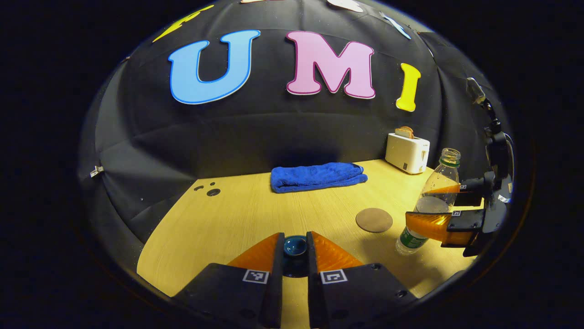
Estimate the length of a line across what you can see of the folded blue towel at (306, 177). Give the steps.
Real size ≈ 34.4 cm
Edge pixels: (270, 180), (363, 173)
Size in the image = sqrt((363 - 270)^2 + (180 - 173)^2) = 93 px
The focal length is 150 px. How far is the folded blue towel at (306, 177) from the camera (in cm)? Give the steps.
Depth = focal length * real size / size in the image = 150 * 34.4 / 93 = 55.5 cm
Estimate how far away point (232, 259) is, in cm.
21.8
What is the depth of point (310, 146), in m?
0.576
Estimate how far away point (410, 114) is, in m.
0.545
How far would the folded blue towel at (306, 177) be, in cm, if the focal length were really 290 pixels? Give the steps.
Depth = focal length * real size / size in the image = 290 * 34.4 / 93 = 107.3 cm
